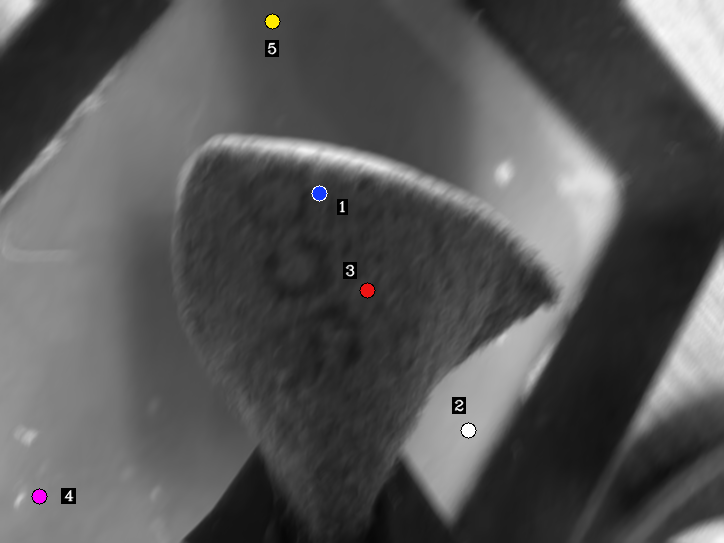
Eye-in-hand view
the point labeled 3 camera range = 0.063 metres
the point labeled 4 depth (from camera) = 0.120 metres
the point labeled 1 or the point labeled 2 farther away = the point labeled 2
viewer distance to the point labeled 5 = 0.141 metres
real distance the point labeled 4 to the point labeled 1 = 0.119 metres
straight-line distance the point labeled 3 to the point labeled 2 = 0.130 metres
